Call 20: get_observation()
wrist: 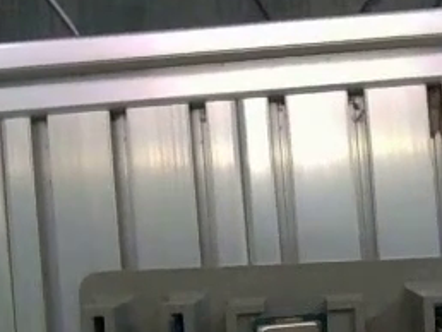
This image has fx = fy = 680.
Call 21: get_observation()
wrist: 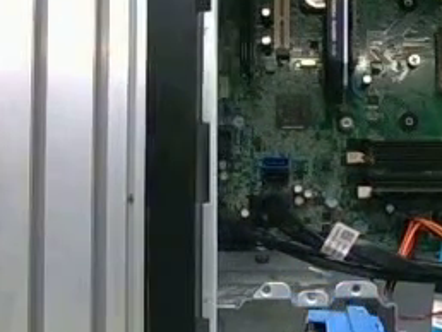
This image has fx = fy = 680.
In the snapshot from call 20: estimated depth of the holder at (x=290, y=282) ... 32.6 centimetres
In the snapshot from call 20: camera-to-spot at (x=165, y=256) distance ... 34.5 centimetres
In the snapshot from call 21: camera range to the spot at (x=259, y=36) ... 42.8 centimetres
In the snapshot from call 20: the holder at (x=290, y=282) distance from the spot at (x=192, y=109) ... 10.2 centimetres
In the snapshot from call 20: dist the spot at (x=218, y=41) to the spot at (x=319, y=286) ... 13.2 centimetres
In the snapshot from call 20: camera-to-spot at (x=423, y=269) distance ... 32.0 centimetres
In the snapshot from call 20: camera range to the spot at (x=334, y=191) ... 33.6 centimetres
